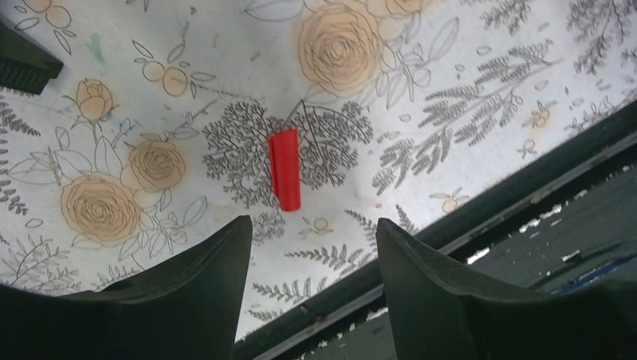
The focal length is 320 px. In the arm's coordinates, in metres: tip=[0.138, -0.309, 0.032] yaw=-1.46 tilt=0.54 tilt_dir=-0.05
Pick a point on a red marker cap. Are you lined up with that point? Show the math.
Red marker cap: at (284, 140)
Spot straight below the gripper: (311, 201)
Error right in the picture ≈ -0.013 m
Error up in the picture ≈ 0.036 m
Picture right, in the arm's axes = (cos(yaw), sin(yaw)) = (cos(-1.46), sin(-1.46)) = (0.111, -0.994)
Picture up, in the arm's axes = (-sin(yaw), cos(yaw)) = (0.994, 0.111)
Move = error right × picture right + error up × picture up = -0.013 × (0.111, -0.994) + 0.036 × (0.994, 0.111) = (0.034, 0.017) m
Target = tip + move = (0.138, -0.309) + (0.034, 0.017) = (0.172, -0.292) m
Distance to move = √(0.034² + 0.017²) = 0.038 m
Lined up (within 0.02 m)? 0.038 ≥ 0.02, so no
